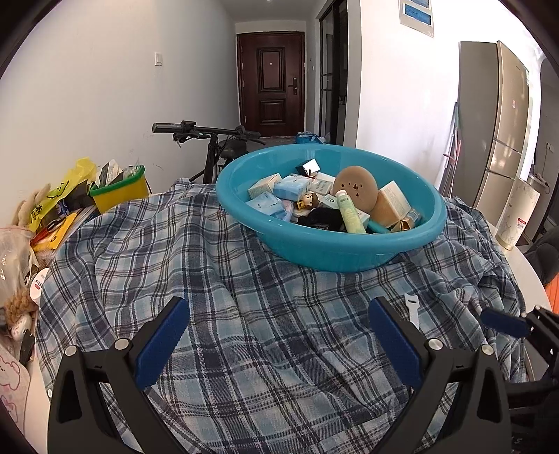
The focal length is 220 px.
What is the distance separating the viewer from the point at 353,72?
3.899 feet

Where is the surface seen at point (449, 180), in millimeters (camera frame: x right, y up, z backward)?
(1402, 461, -1311)

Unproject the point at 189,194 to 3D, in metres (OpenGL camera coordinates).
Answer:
(-0.191, 0.087, -0.421)

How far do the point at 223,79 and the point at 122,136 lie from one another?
2257 mm

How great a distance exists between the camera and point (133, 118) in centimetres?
74.6

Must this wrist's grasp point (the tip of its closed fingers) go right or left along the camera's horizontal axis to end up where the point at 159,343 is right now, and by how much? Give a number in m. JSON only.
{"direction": "left", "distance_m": 0.051}

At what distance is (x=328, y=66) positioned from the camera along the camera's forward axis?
6.554 ft

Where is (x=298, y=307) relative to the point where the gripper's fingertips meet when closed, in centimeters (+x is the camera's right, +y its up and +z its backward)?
(2.2, -4.5, -10.1)

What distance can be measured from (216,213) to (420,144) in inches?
69.32

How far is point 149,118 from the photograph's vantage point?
2.873 feet

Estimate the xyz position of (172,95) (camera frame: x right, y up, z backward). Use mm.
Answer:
(-714, 944, -1079)

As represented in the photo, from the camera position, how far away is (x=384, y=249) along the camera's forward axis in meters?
0.17

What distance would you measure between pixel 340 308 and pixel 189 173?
1619mm

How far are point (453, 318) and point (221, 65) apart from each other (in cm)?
309.6

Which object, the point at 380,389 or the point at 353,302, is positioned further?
the point at 353,302

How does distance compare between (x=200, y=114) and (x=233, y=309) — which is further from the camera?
(x=200, y=114)

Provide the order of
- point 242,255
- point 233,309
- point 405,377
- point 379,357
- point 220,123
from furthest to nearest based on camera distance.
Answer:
point 220,123, point 242,255, point 233,309, point 379,357, point 405,377

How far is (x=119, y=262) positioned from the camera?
0.896 ft

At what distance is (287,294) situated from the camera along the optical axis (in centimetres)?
25.2

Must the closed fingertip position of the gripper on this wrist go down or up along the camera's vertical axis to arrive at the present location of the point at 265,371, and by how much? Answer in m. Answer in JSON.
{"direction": "down", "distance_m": 0.083}

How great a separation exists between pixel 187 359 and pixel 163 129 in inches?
26.29

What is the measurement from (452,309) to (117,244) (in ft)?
1.74

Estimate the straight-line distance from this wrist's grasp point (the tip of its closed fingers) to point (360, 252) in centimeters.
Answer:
8.6

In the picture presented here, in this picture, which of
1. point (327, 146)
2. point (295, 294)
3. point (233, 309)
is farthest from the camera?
point (327, 146)

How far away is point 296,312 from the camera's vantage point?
0.23 meters

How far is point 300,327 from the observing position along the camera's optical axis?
0.21 m

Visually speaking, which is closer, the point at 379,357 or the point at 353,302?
the point at 379,357
